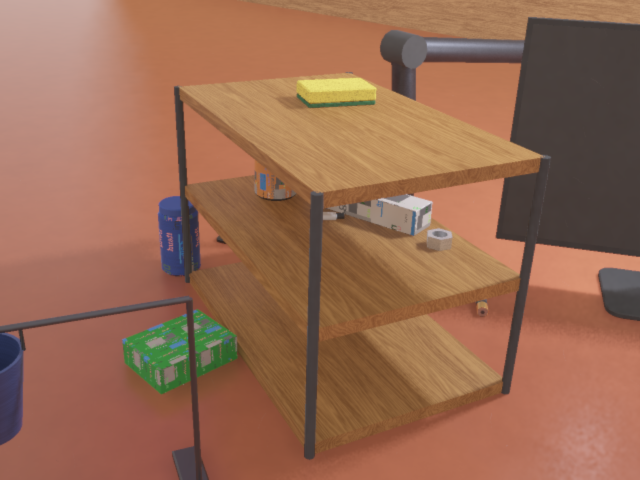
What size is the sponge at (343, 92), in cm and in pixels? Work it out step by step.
Physical size: about 11.0 cm
Endpoints: (297, 94), (375, 91)
Apparent size = sqrt((375 - 297)^2 + (94 - 91)^2) = 78 px
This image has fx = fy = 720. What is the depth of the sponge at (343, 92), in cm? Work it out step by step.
Distance from the camera = focal length * physical size / apparent size = 720 * 11.0 / 78 = 101.5 cm
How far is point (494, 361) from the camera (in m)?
1.037
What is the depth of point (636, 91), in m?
1.085
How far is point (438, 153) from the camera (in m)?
0.830
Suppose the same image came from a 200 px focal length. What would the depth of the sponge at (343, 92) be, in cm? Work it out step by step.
Distance from the camera = focal length * physical size / apparent size = 200 * 11.0 / 78 = 28.2 cm
